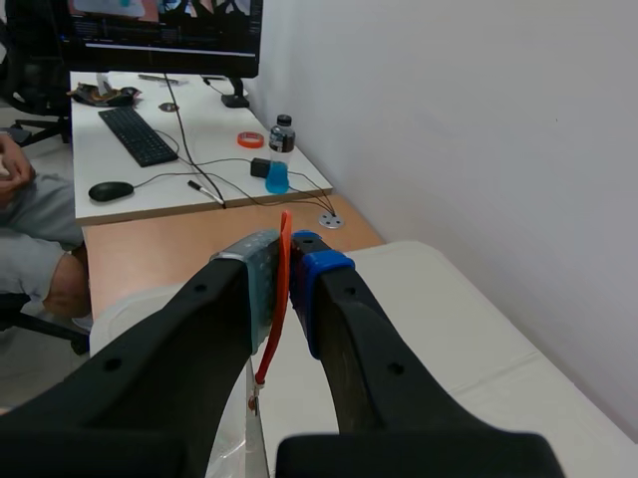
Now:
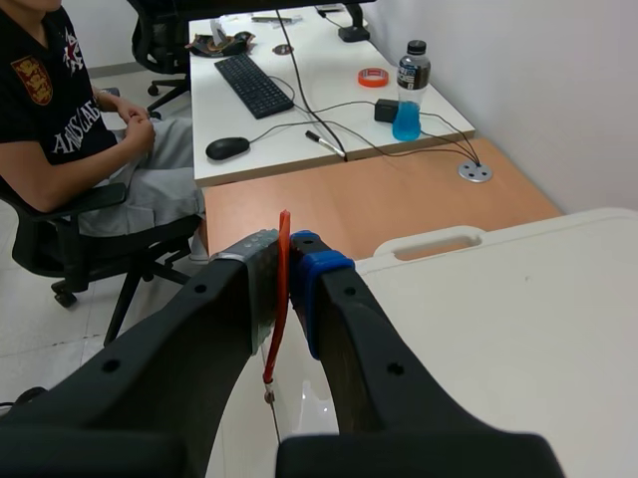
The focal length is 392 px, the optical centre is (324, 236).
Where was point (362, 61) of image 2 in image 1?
[241, 125]
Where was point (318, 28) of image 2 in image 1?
[203, 93]
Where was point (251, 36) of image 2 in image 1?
[138, 92]
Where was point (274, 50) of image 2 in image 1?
[160, 107]
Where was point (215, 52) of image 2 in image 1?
[100, 101]
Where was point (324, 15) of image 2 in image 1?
[208, 82]
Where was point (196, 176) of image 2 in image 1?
[78, 216]
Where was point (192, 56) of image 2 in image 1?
[74, 102]
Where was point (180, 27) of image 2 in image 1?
[58, 71]
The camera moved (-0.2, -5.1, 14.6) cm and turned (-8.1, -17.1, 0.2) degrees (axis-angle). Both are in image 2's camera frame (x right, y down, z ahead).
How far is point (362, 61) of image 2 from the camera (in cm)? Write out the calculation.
Match in image 1: (241, 125)
Lens distortion: small
With the camera's turn undone = (241, 125) rotated by (8.1, 17.1, -0.2) degrees = (358, 65)
Disparity in x = 358 - 362 = -4 px, too small to triangulate
Depth ≈ 125.6 cm
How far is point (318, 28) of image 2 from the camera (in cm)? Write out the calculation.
Match in image 1: (203, 93)
Lens distortion: small
With the camera's turn undone = (203, 93) rotated by (8.1, 17.1, -0.2) degrees = (320, 35)
Disparity in y = 35 - 28 = 7 px, too small to triangulate
Depth ≈ 147.6 cm
